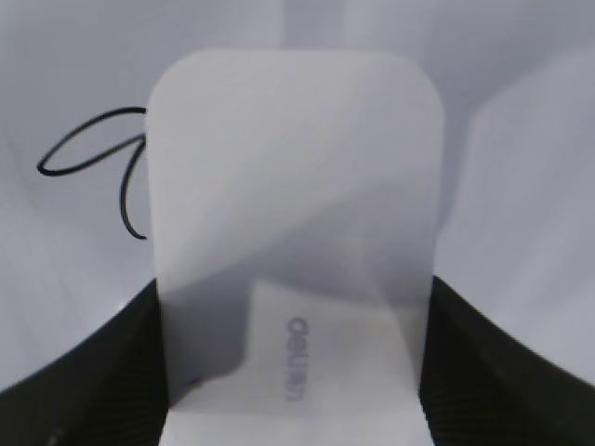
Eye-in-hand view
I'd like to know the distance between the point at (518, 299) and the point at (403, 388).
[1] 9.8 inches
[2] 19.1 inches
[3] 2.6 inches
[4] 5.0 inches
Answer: 4
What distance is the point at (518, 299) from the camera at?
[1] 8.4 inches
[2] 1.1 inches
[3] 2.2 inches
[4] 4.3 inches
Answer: 1
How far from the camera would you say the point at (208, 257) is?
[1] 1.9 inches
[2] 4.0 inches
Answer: 2
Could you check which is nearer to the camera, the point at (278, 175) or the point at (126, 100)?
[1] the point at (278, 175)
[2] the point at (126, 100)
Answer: 1
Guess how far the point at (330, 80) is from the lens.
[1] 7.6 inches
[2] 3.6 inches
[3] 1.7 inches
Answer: 2
